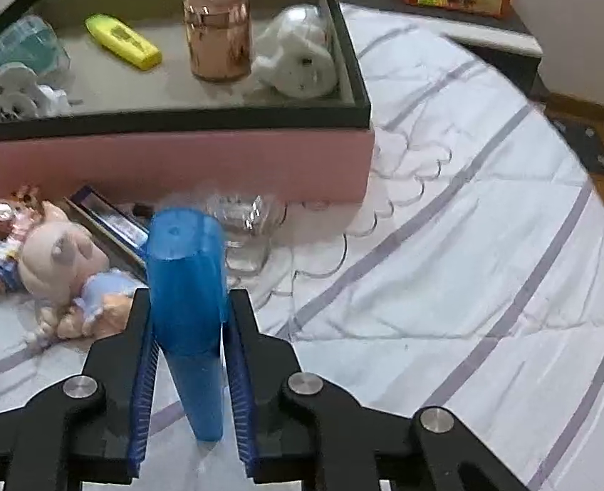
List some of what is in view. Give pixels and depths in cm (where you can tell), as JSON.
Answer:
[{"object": "baby doll", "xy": [68, 268], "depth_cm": 16.2}, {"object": "clear glass bottle", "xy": [247, 220]}, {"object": "pink storage box", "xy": [139, 159], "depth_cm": 19.6}, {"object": "dark flat package", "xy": [110, 220], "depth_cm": 19.1}, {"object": "blue box", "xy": [186, 268], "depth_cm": 8.7}]

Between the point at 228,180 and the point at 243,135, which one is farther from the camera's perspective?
the point at 228,180

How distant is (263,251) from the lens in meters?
0.20

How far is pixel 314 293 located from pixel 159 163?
0.09 m

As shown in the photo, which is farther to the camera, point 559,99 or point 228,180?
point 559,99

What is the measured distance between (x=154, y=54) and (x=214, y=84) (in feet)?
0.19

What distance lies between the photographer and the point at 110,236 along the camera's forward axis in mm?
186

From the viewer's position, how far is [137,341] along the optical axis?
8.7cm

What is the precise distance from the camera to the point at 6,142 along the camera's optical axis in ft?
0.59

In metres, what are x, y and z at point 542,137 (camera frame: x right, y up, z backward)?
(0.169, 0.065, -0.262)

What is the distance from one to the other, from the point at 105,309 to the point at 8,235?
0.273 ft

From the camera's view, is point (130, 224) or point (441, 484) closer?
point (441, 484)

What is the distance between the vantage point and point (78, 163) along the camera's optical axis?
196 millimetres

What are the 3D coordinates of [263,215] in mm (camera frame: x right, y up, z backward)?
(-19, 15, -215)

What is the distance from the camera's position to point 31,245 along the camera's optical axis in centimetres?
16.0

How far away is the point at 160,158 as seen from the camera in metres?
0.20

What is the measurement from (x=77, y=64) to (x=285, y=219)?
0.753ft

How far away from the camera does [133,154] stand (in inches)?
7.59
